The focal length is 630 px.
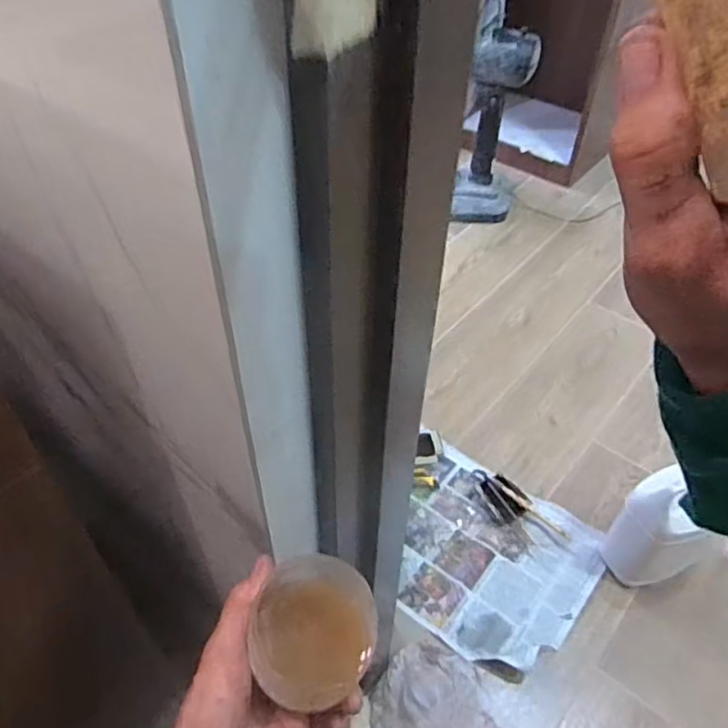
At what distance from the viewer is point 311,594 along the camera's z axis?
1.329ft

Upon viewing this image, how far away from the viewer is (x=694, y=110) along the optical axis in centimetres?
17.1

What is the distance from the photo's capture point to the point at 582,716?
0.98 m

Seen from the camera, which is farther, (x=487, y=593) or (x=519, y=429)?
(x=519, y=429)

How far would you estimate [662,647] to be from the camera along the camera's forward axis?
1042 millimetres

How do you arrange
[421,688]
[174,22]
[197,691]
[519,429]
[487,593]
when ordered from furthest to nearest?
[519,429] → [487,593] → [421,688] → [197,691] → [174,22]

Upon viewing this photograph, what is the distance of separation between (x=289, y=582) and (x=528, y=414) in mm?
1017

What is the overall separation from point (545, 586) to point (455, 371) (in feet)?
1.76

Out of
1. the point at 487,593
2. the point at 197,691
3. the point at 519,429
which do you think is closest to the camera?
the point at 197,691

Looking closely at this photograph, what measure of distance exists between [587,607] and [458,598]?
0.22 meters

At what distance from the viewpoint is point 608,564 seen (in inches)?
44.54

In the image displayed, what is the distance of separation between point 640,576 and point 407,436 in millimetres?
783

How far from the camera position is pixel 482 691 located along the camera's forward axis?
3.224ft

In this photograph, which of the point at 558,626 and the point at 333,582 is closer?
the point at 333,582

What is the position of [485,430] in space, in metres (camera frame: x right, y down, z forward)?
(0.260, 0.143, 1.360)

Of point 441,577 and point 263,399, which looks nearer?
point 263,399

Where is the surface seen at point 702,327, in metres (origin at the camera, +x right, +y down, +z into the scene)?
(0.109, -0.012, 0.207)

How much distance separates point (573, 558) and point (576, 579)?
40 mm

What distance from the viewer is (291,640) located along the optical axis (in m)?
0.40

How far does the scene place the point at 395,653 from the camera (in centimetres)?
100.3

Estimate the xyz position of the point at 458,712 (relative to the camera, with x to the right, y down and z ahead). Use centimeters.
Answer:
(14.2, 52.7, 95.4)

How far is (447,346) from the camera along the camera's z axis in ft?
4.99

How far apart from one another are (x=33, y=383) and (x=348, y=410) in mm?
440
